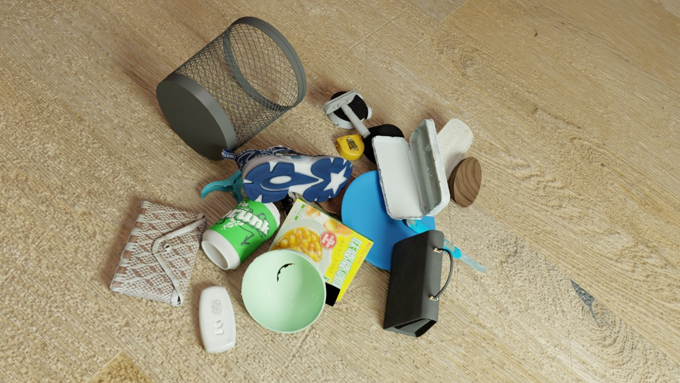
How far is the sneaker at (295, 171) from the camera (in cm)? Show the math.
Edges: (240, 172), (352, 171)
True size across the view ~ 22.4 cm
Size in the image = sqrt((352 - 240)**2 + (172 - 171)**2) = 112 px
Focal length ~ 490 px
Distance from the camera = focal length * true size / size in the image = 490 * 22.4 / 112 = 98.0 cm
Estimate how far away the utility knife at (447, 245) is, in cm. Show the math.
Edges: (407, 219), (483, 272)
True size across the view ~ 20.1 cm
Size in the image = sqrt((483 - 407)**2 + (272 - 219)**2) = 93 px
Distance from the camera = focal length * true size / size in the image = 490 * 20.1 / 93 = 105.9 cm
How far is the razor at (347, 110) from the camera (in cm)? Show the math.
Edges: (332, 96), (370, 133)
True size across the view ~ 12.4 cm
Size in the image = sqrt((370 - 332)**2 + (133 - 96)**2) = 53 px
Distance from the camera = focal length * true size / size in the image = 490 * 12.4 / 53 = 114.6 cm
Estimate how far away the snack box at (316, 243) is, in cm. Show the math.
Edges: (279, 228), (355, 275)
True size across the view ~ 17.0 cm
Size in the image = sqrt((355 - 279)**2 + (275 - 228)**2) = 89 px
Distance from the camera = focal length * true size / size in the image = 490 * 17.0 / 89 = 93.6 cm
